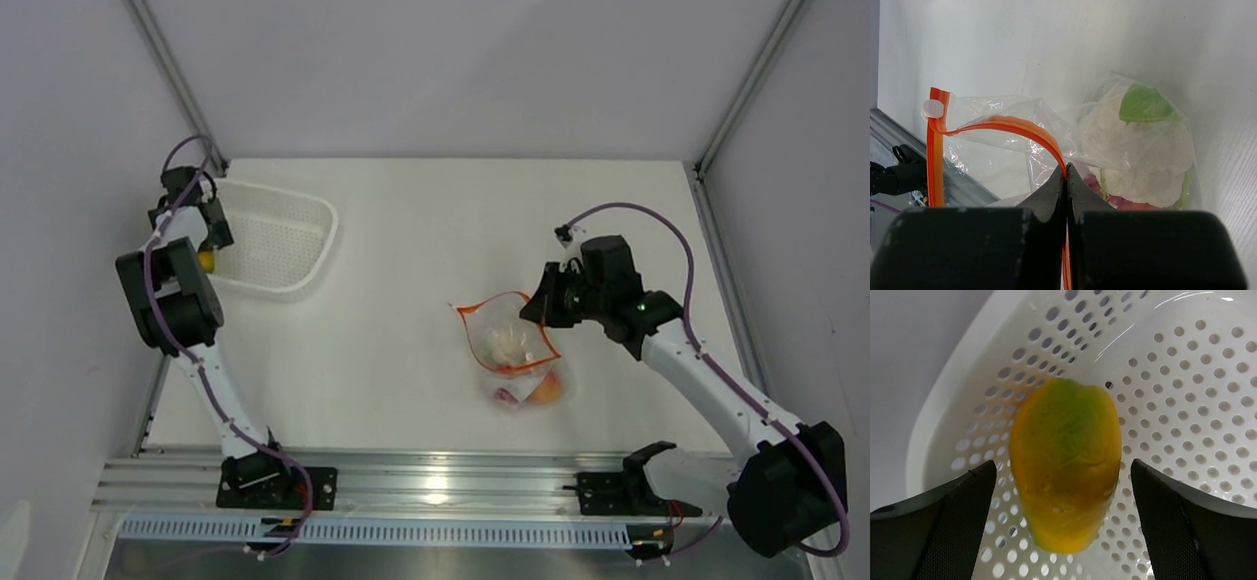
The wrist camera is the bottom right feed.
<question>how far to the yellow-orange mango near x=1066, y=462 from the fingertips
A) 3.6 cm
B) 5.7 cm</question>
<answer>A) 3.6 cm</answer>
